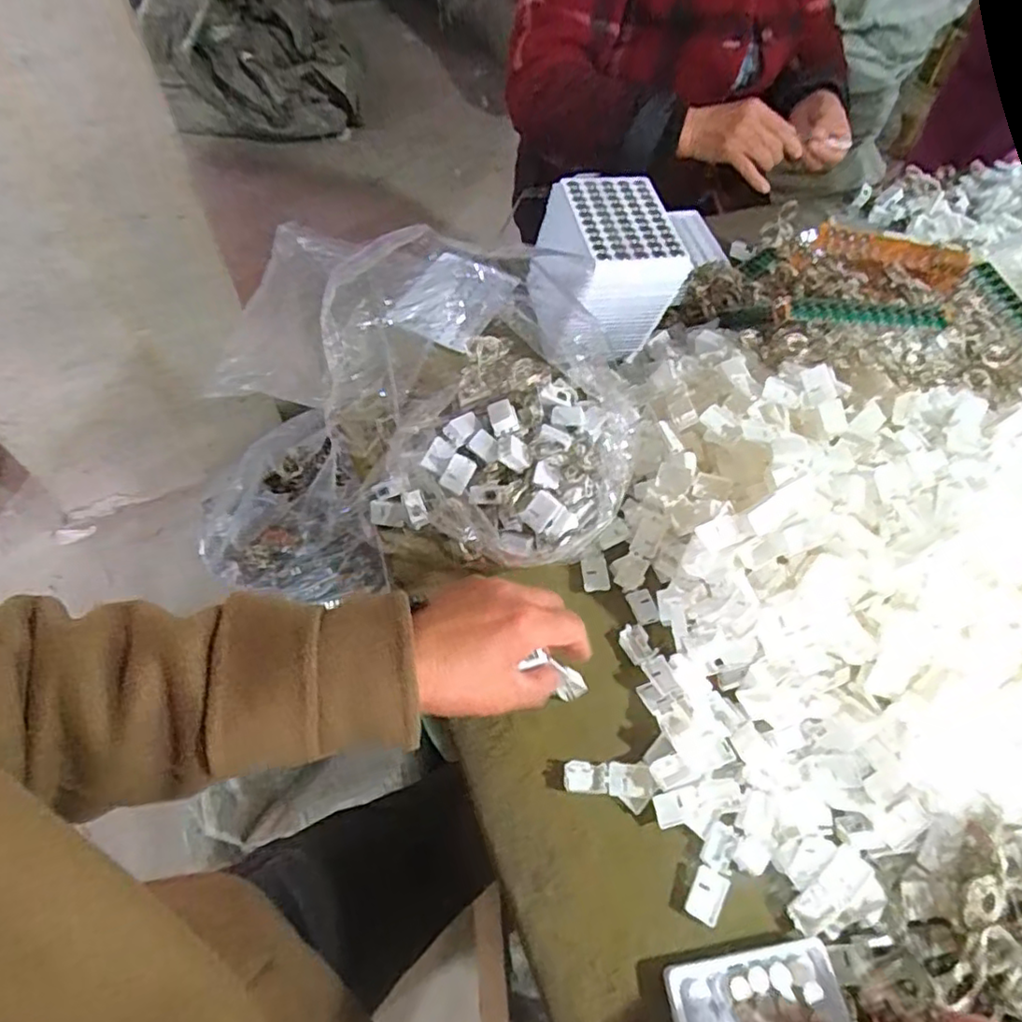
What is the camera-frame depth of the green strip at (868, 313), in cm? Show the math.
Opposite edges: (790, 309), (947, 320)
True size across the view ≈ 12.5 cm
Size in the image = √((947 - 790)² + (320 - 309)²) = 157 px
Focal length ≈ 630 px
Distance = focal length · true size / size in the image = 630 · 12.5 / 157 = 50.2 cm
